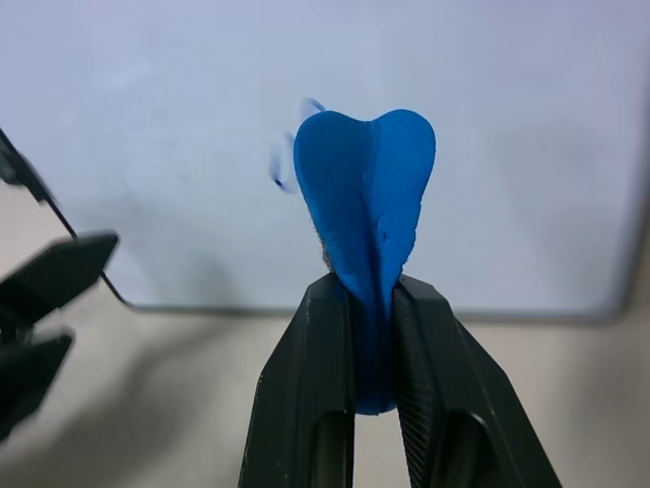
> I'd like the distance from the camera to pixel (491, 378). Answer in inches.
2.5 in.
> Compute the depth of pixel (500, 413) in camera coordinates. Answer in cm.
6.0 cm.
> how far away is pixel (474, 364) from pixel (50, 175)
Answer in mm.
240 mm.
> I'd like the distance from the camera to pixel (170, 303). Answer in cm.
27.9 cm.
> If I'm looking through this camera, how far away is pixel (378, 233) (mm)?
88 mm.
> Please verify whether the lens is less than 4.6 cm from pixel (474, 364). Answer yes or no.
No.
